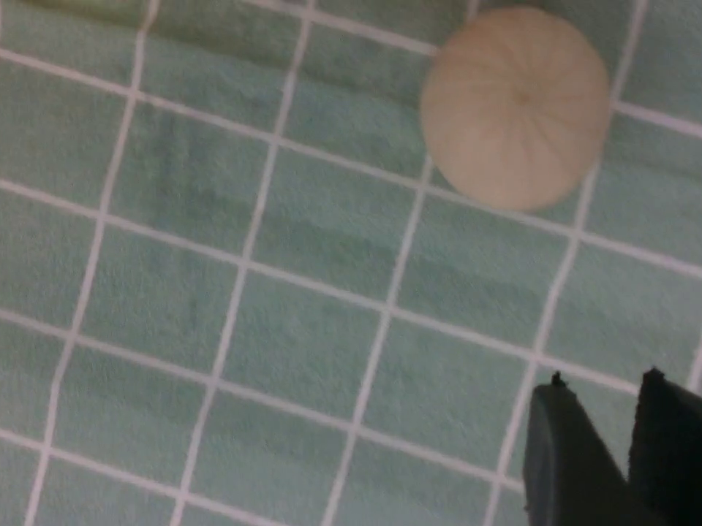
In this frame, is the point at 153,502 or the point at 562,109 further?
the point at 153,502

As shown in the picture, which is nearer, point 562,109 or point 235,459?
point 562,109

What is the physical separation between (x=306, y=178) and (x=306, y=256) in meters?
0.025

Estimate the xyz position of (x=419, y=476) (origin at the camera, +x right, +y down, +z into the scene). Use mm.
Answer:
(22, 69, 214)

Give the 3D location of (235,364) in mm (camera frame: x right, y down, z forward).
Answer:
(-38, 33, 214)

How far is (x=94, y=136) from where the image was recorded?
21.0 centimetres

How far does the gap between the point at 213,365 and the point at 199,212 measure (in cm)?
5.0

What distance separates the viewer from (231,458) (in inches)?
8.51

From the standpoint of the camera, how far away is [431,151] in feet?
0.622

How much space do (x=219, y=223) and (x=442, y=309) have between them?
7.6cm

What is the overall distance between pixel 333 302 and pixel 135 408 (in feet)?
0.244

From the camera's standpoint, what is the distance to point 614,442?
0.210 meters

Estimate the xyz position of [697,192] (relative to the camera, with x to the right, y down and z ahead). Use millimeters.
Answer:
(106, -22, 206)

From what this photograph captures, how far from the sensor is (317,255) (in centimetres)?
21.0

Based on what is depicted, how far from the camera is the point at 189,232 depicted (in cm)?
21.1

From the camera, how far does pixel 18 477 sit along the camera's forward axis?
0.222 metres

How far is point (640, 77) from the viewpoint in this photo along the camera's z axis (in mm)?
202

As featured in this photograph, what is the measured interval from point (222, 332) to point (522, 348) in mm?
96

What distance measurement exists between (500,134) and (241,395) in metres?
0.115

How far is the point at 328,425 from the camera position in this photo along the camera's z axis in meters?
0.214
